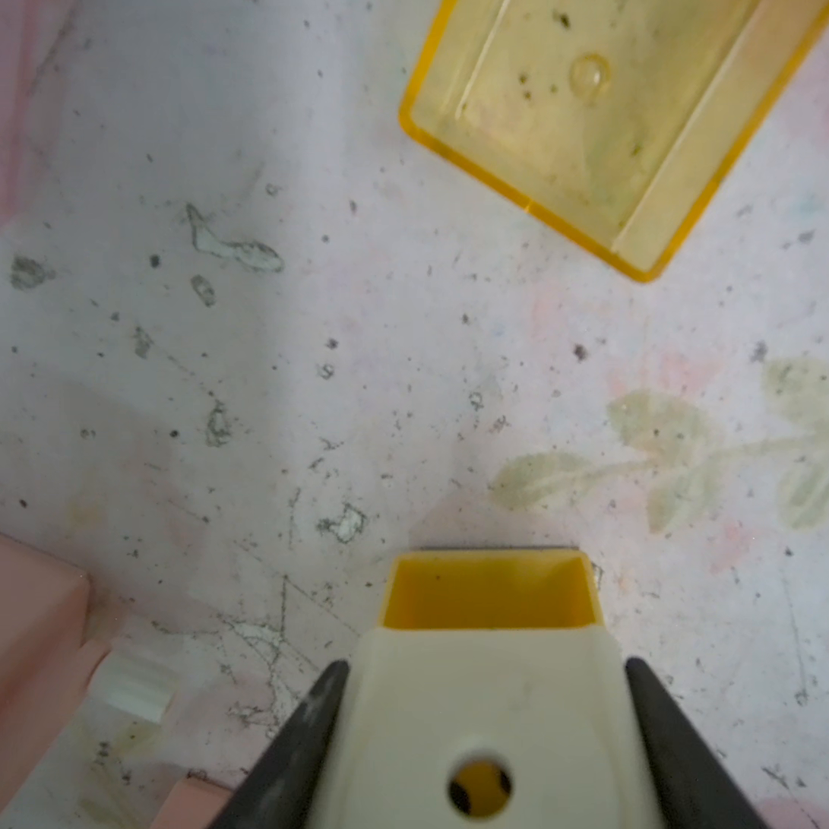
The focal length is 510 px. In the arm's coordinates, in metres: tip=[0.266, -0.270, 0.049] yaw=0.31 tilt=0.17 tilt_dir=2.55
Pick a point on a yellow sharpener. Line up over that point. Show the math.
Yellow sharpener: at (439, 699)
Spot straight below the gripper: (502, 568)
Offset right in the image ≈ -0.006 m
Offset up in the image ≈ 0.014 m, after correcting for the viewing angle (in raw pixels, the point is below the landing spot)
Image right, in the arm's axes = (cos(yaw), sin(yaw)) = (cos(0.31), sin(0.31)) = (0.952, 0.305)
Image up, in the arm's axes = (-sin(yaw), cos(yaw)) = (-0.305, 0.952)
Move = offset right × image right + offset up × image up = -0.006 × (0.952, 0.305) + 0.014 × (-0.305, 0.952) = (-0.010, 0.011) m
Goal = tip + move = (0.266, -0.270) + (-0.010, 0.011) = (0.256, -0.259) m
Distance to move = √((-0.010)² + 0.011²) = 0.015 m
Lined up to begin with (within 0.02 m)? 0.015 < 0.02, so yes
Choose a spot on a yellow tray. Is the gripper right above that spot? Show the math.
Yellow tray: at (597, 115)
Spot straight below the gripper: (502, 568)
Offset right in the image ≈ 0.018 m
Offset up in the image ≈ 0.094 m
Image right, in the arm's axes = (cos(yaw), sin(yaw)) = (cos(0.31), sin(0.31)) = (0.952, 0.305)
Image up, in the arm's axes = (-sin(yaw), cos(yaw)) = (-0.305, 0.952)
Move = offset right × image right + offset up × image up = 0.018 × (0.952, 0.305) + 0.094 × (-0.305, 0.952) = (-0.012, 0.095) m
Goal = tip + move = (0.266, -0.270) + (-0.012, 0.095) = (0.254, -0.175) m
Distance to move = √((-0.012)² + 0.095²) = 0.096 m
Lined up (within 0.02 m)? 0.096 ≥ 0.02, so no
